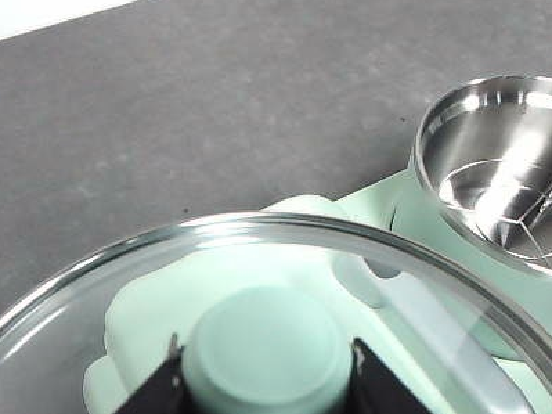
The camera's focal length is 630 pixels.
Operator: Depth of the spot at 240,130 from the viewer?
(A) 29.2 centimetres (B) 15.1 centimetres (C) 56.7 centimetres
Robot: C
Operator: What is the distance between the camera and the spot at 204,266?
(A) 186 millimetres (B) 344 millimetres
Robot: A
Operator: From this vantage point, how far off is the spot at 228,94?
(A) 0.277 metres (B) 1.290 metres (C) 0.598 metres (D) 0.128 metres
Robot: C
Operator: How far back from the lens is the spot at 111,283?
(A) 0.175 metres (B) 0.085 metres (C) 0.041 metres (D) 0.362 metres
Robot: A
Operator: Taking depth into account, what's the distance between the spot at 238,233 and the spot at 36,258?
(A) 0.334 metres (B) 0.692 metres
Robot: A
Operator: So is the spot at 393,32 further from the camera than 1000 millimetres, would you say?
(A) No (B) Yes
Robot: A
